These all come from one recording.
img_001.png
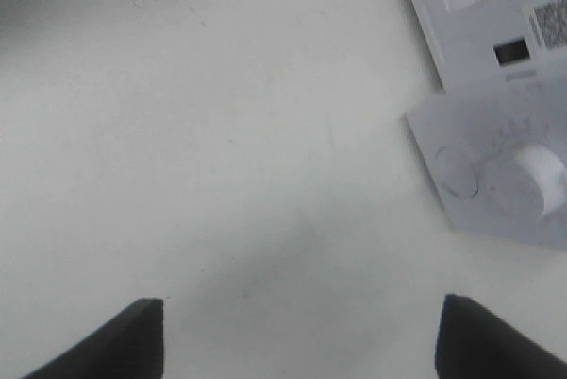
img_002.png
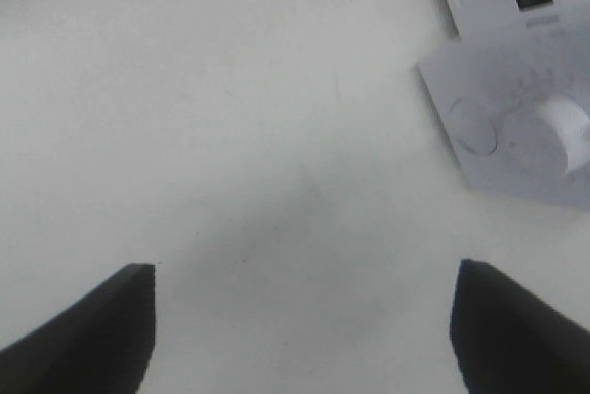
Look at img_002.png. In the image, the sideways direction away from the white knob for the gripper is left.
